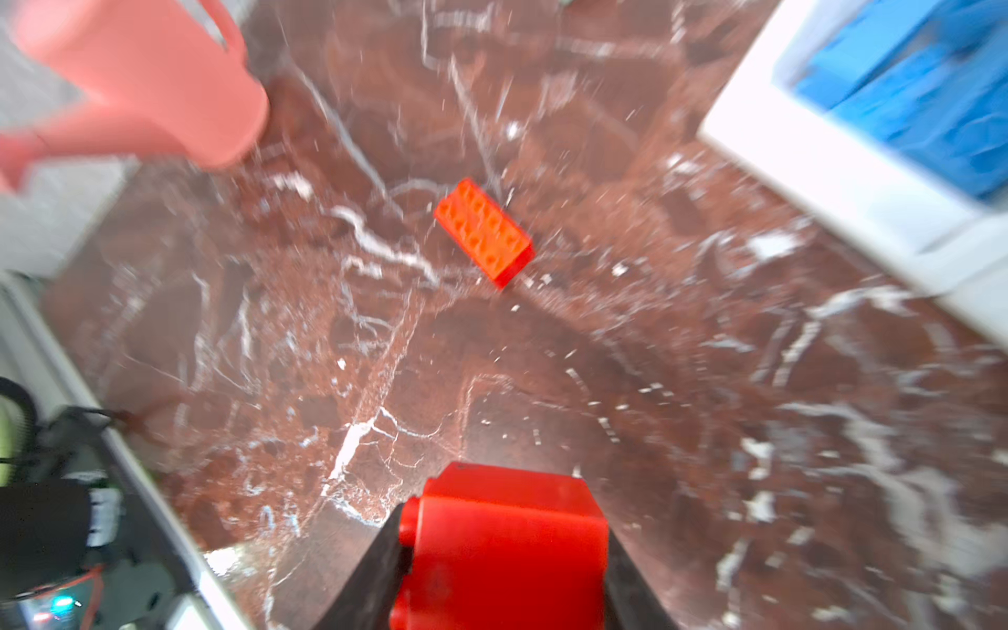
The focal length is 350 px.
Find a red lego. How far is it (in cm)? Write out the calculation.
Position in the image: (474, 219)
Edge pixels: (465, 250), (504, 213)
Apparent size = √((504 - 465)² + (250 - 213)²) = 54 px
Physical size ≈ 3.1 cm
Distance from the camera = focal length · physical size / apparent size = 350 · 3.1 / 54 = 20.1 cm
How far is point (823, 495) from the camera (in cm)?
15.8
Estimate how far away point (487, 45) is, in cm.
28.1
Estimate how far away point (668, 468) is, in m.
0.177
